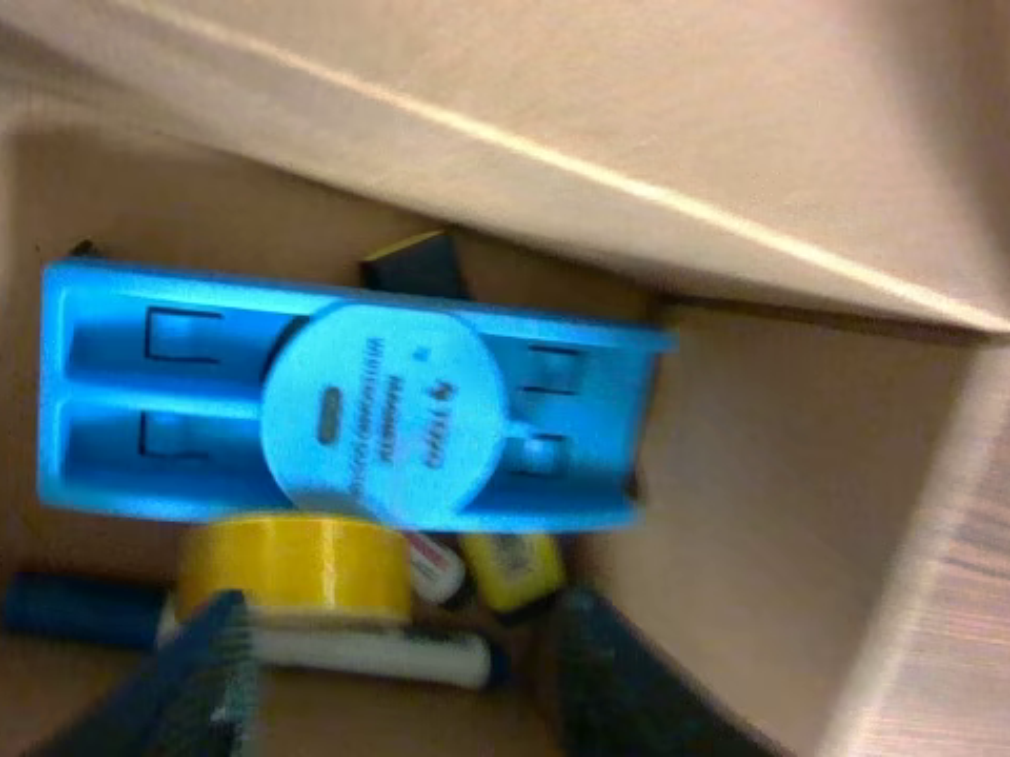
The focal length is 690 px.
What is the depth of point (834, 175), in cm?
10.1
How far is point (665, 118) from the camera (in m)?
0.09
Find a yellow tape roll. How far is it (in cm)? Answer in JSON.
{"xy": [318, 566], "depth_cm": 13.9}
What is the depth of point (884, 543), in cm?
11.7
